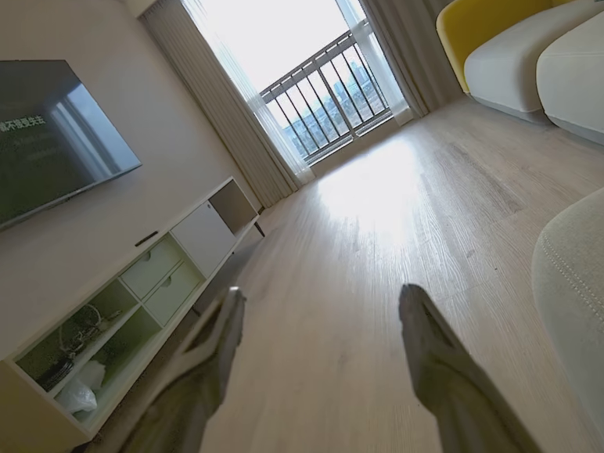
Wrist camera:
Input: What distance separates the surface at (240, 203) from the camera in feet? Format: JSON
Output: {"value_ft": 8.6}
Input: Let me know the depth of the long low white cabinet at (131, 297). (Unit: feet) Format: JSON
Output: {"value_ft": 5.0}
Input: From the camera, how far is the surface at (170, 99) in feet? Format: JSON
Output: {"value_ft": 10.4}
